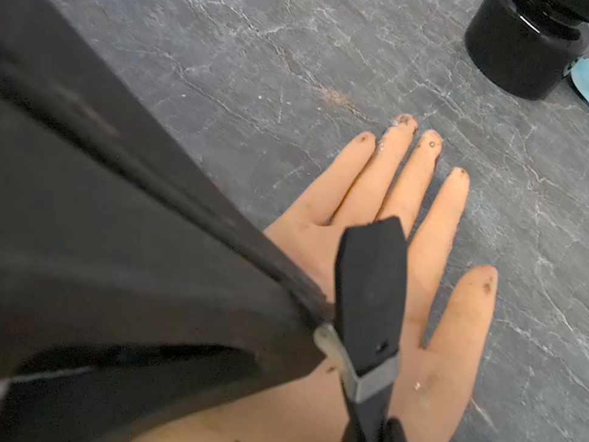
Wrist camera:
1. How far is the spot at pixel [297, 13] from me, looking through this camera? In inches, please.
11.3 inches.
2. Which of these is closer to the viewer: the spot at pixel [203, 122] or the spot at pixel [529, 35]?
The spot at pixel [203, 122].
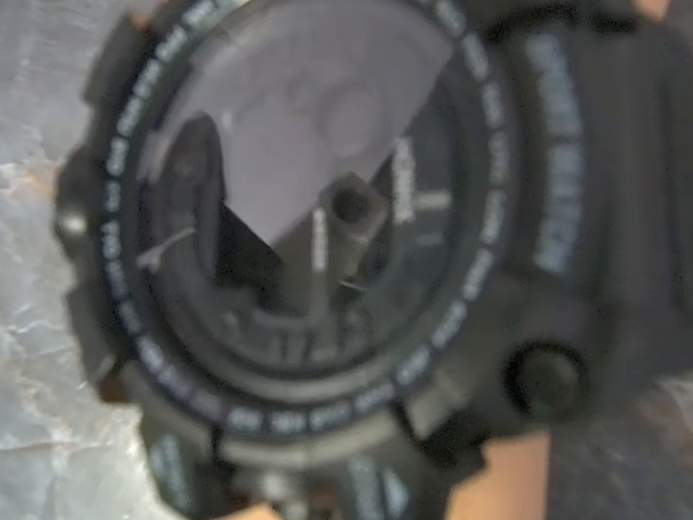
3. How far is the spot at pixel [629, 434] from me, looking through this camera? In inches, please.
3.7 inches.
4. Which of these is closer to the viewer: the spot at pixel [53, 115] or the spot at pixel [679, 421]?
The spot at pixel [679, 421].
